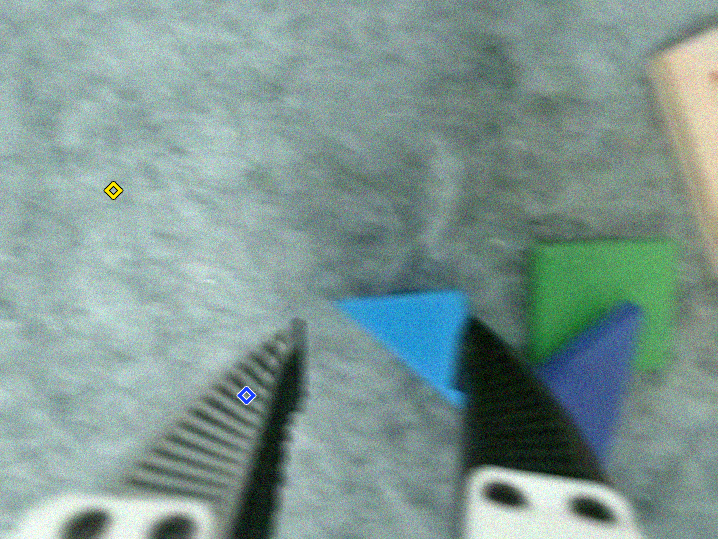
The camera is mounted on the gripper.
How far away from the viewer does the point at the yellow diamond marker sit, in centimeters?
12.9
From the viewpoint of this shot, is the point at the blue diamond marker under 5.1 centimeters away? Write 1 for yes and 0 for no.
0
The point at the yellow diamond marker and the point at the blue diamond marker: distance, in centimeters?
6.7
